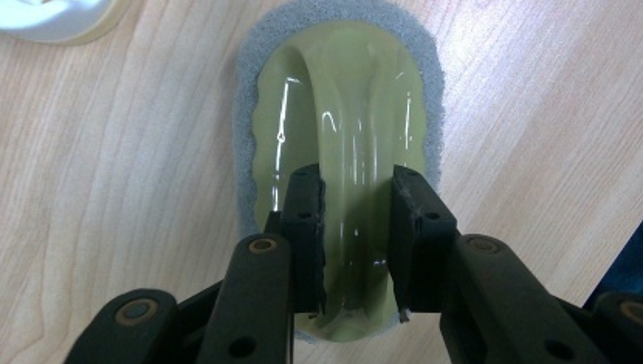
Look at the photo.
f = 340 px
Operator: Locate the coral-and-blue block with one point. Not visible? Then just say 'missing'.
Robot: missing
Operator: Along the viewing direction, how far away is the pale green plastic handle? (in cm) Roughly is fine. Not visible? Then just say 'missing'.
Robot: 10 cm
